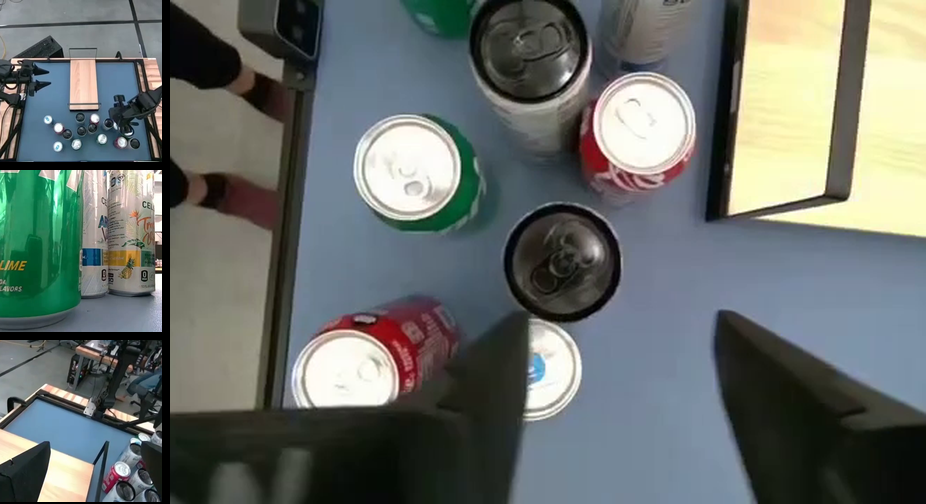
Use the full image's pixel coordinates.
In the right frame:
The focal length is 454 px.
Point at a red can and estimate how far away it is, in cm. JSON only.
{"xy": [638, 129], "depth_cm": 23.7}
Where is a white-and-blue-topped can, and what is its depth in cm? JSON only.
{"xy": [548, 367], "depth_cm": 21.3}
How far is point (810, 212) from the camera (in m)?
0.32
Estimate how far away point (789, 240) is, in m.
0.37
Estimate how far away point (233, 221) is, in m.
1.12
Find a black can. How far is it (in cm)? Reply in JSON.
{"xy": [561, 262], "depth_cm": 20.0}
